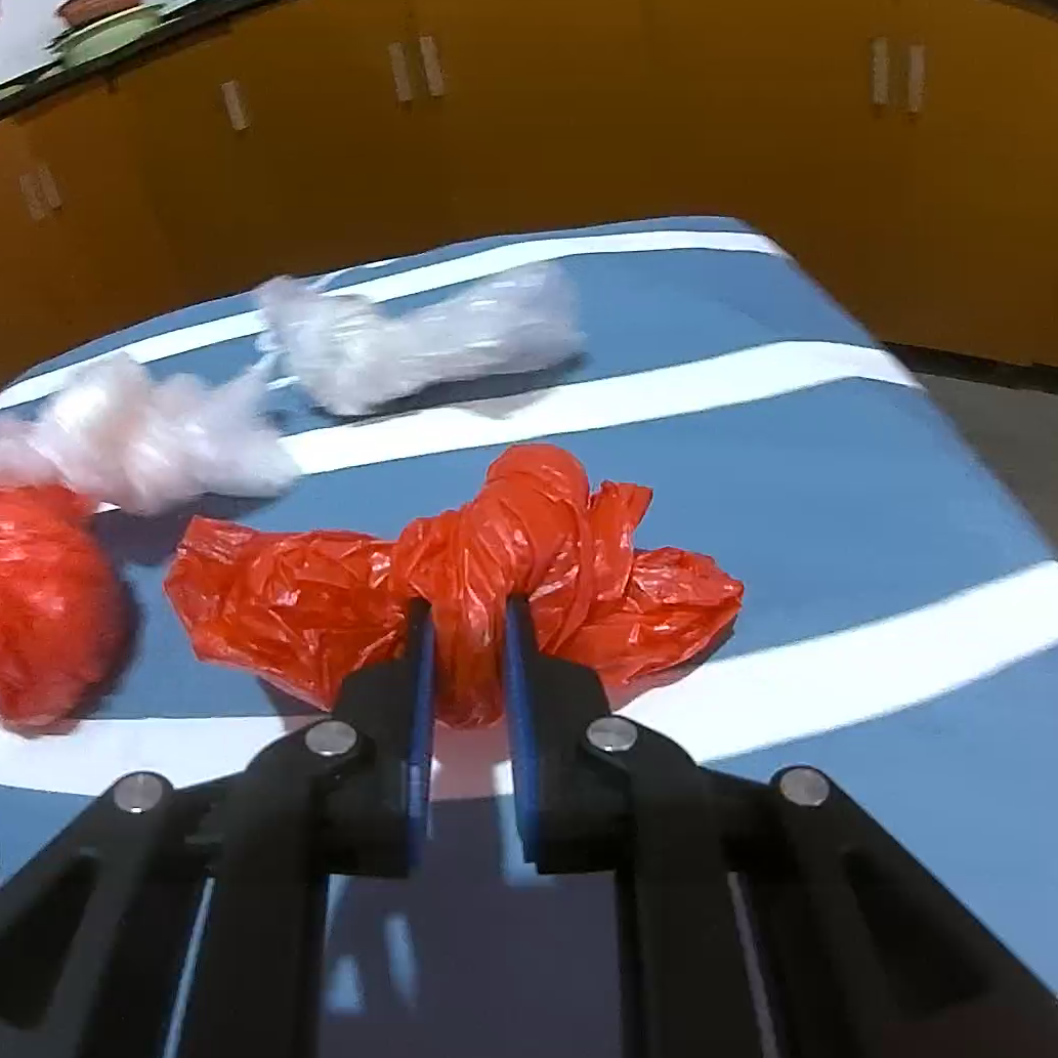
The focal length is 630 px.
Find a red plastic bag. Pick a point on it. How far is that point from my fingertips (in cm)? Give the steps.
Where the fingertips would meet: at (475, 636), depth ≈ 12.9 cm
Red plastic bag: at (299, 609), depth ≈ 12.9 cm
Ahead = object depth - fingertip depth = 12.9 - 12.9 = 0.0 cm
Right of the fingertips ≈ -3.8 cm
Down from the fingertips ≈ -0.5 cm
Total distance = √(ahead² + right² + down²) = √(0.0² + (-3.8)² + (-0.5)²) = 3.8 cm
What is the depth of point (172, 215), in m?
1.289
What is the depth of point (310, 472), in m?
0.246
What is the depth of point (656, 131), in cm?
85.3
